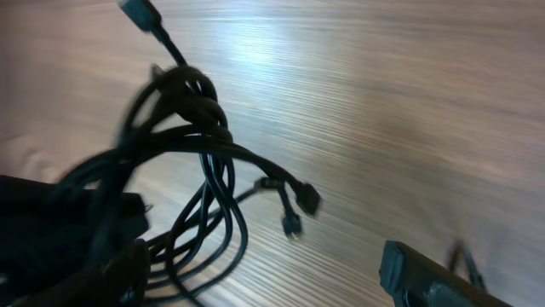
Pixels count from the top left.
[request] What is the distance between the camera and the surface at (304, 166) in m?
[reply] 0.301 m
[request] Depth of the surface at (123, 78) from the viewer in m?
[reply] 0.433 m
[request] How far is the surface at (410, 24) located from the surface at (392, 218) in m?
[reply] 0.176 m
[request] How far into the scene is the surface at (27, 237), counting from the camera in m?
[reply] 0.115 m
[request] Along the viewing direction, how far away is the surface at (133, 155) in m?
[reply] 0.129 m
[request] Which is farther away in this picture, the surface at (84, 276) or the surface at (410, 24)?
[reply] The surface at (410, 24)
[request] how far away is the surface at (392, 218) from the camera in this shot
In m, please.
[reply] 0.263 m
